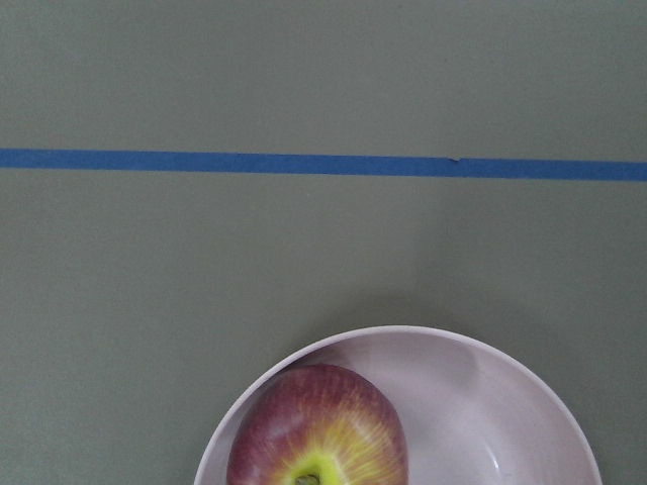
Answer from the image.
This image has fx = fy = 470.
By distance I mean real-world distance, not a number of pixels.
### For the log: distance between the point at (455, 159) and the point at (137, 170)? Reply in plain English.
roughly 16.5 cm

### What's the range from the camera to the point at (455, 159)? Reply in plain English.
Somewhere near 24.3 cm.

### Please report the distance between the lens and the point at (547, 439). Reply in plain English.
The depth is 22.9 cm.

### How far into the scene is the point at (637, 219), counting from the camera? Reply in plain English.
That's 24.5 cm.

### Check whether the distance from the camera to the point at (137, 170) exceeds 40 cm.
no

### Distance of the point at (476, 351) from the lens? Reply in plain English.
That's 22.3 cm.

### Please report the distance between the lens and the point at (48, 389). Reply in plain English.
24.8 cm, roughly.

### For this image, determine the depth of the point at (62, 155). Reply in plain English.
The camera is 24.3 cm from the point at (62, 155).

